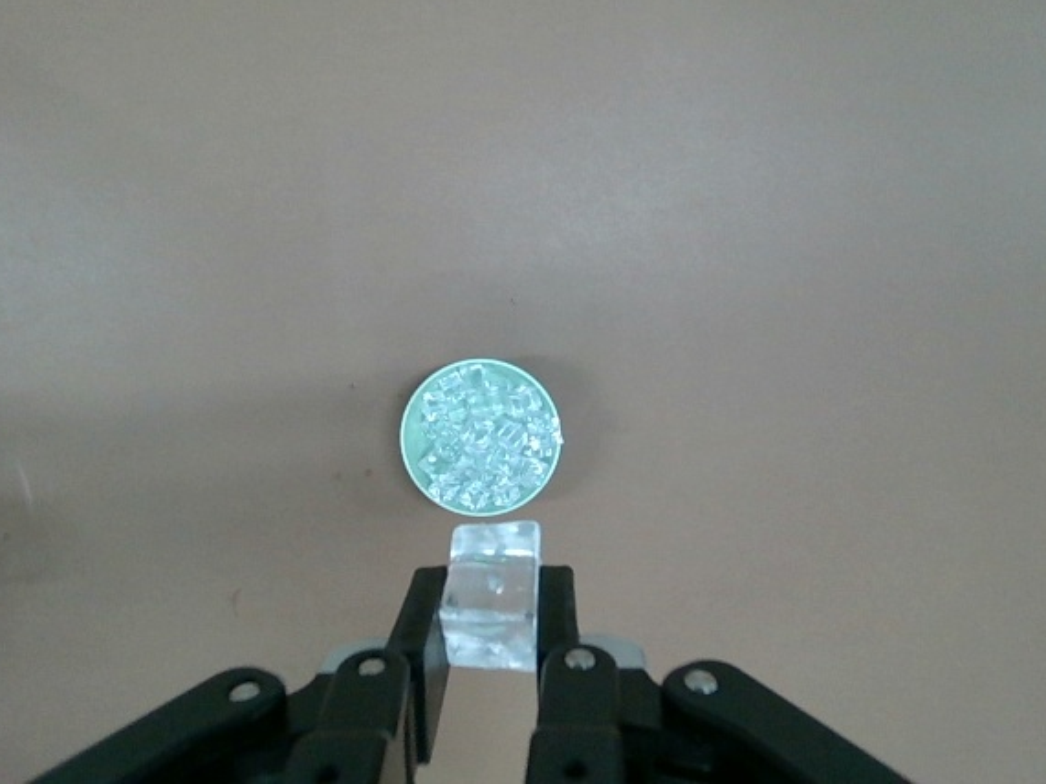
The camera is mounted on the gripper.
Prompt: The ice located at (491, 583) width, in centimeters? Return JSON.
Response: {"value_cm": 1.9}

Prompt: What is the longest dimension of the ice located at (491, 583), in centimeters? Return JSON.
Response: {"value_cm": 3.3}

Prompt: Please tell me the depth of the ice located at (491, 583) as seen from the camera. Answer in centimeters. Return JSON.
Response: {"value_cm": 14.7}

